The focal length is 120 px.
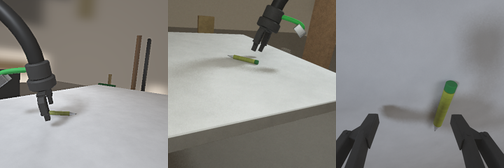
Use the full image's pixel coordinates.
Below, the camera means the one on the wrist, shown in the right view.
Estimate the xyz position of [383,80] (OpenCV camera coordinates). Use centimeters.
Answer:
(-4.1, -0.4, 12.9)

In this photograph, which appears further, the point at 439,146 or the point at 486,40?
the point at 439,146

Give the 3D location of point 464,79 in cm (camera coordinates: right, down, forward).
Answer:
(5.7, -0.6, 15.9)

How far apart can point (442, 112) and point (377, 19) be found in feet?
0.455

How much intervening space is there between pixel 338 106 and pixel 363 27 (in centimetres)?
10.1

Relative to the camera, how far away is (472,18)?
0.363 ft

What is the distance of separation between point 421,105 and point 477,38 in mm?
107

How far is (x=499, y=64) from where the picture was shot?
15.7 centimetres

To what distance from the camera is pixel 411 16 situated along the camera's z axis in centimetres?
9.6

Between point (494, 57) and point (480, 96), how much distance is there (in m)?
0.069

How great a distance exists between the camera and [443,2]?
0.096m

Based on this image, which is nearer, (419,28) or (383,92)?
(419,28)

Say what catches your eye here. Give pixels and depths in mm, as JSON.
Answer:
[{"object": "marker", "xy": [444, 103], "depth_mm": 161}]

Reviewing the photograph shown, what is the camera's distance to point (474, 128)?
0.267 metres

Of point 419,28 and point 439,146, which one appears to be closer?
point 419,28

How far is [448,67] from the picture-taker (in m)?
0.140

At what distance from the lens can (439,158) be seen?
1.164 ft

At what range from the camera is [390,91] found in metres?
0.142
